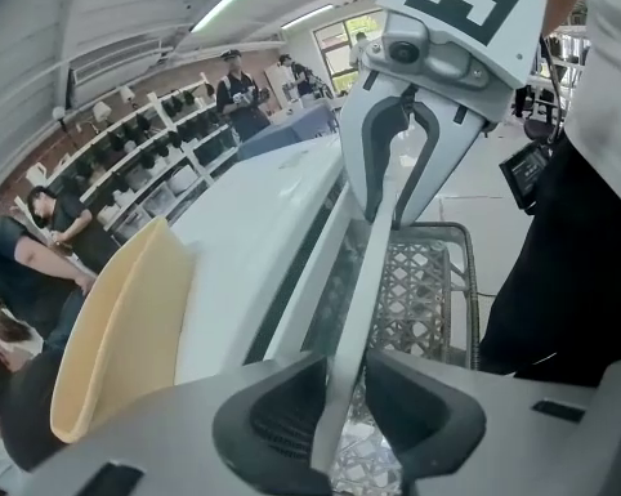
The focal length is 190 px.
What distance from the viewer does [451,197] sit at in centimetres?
127.7

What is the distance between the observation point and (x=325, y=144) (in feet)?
0.841

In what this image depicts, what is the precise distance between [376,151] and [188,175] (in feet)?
10.554

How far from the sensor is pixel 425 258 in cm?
39.7

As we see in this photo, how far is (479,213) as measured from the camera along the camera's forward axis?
1.078 metres

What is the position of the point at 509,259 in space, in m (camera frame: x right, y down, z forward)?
(1.181, 0.063, 0.805)

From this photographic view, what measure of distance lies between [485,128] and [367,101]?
0.084 m

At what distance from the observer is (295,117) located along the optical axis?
1.603 m

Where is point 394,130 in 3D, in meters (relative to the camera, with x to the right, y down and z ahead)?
(0.074, -0.110, 0.153)

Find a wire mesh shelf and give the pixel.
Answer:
[425, 296]

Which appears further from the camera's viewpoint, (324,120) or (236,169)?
(324,120)

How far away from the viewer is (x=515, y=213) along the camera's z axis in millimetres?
939

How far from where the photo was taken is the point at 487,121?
3.32 inches

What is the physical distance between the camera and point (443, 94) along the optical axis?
0.287ft

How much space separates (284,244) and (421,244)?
1.302 ft

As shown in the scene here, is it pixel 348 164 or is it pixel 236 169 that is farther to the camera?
pixel 236 169

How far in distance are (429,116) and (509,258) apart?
1324 millimetres

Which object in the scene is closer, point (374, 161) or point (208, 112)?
point (374, 161)
